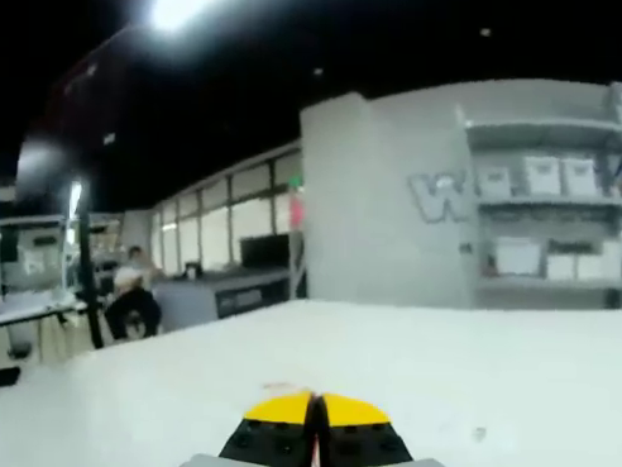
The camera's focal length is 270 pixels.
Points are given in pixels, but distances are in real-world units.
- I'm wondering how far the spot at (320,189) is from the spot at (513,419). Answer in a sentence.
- The real-world distance between the spot at (513,419) and the spot at (320,189) is approximately 2.7m.
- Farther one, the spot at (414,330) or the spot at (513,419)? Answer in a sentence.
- Of the pair the spot at (414,330) and the spot at (513,419), the one farther out is the spot at (414,330).
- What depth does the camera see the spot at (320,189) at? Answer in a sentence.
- The spot at (320,189) has a depth from the camera of 2.8m.
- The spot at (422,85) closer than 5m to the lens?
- yes
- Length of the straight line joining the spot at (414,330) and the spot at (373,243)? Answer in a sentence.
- The Euclidean distance from the spot at (414,330) to the spot at (373,243) measures 1.9m.
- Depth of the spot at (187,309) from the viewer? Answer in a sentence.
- The picture puts the spot at (187,309) at a depth of 2.1m.
